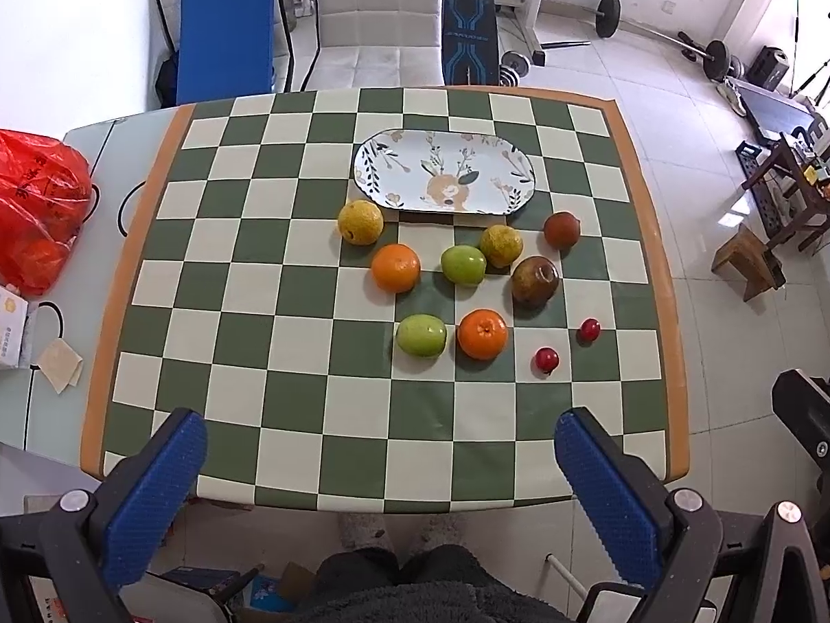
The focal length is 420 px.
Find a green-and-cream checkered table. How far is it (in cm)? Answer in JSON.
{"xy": [253, 369], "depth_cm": 52.8}
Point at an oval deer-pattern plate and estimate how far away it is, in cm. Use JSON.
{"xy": [443, 172], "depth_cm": 63.4}
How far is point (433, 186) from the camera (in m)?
0.625
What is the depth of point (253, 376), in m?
0.525
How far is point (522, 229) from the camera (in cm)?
60.2
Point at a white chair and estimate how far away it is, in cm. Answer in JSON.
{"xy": [377, 5], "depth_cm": 110.4}
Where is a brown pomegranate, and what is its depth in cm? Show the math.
Pixel: (535, 281)
Edge pixels: (535, 255), (535, 310)
Span in pixels = 310 - 255 = 55 px
Physical span ≈ 7.1 cm
Distance from the camera = focal length × physical span / span in pixels = 420 × 7.1 / 55 = 54.2 cm
